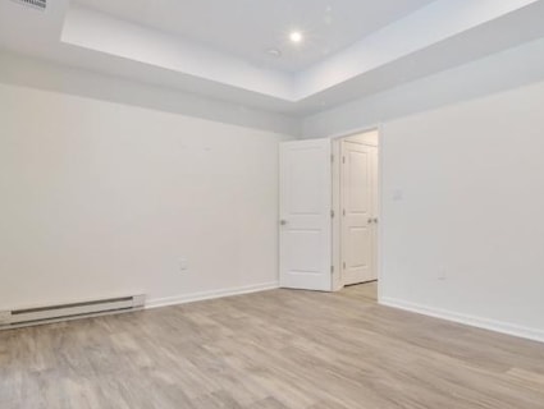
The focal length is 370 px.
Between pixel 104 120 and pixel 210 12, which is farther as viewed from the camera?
pixel 104 120

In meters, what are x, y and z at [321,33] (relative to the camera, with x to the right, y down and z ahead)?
(0.53, -1.74, 3.76)

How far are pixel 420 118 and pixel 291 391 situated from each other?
3.06 m

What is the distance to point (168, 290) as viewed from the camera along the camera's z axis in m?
4.49

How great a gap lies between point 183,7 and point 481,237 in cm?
344

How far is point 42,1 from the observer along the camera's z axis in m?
2.93

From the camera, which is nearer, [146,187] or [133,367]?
[133,367]

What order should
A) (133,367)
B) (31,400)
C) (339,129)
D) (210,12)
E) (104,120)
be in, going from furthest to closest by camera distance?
(339,129), (104,120), (210,12), (133,367), (31,400)

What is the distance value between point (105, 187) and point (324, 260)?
108 inches

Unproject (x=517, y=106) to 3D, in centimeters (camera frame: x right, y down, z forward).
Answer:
(218, -87, 298)

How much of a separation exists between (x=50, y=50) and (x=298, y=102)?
2.65m

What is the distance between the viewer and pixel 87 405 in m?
2.17

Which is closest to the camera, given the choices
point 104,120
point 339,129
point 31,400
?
point 31,400

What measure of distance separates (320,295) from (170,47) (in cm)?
334

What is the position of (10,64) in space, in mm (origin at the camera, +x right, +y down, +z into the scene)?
(-2377, -1295, 3847)

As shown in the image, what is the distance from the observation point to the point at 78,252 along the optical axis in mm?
4044

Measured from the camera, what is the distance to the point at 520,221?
9.60 feet

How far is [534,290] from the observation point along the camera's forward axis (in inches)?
110

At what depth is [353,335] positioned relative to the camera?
10.2 ft

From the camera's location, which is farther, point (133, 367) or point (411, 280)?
point (411, 280)

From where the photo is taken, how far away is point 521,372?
221 cm

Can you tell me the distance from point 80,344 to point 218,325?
43.9 inches

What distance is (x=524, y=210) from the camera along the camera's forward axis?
2.90 m
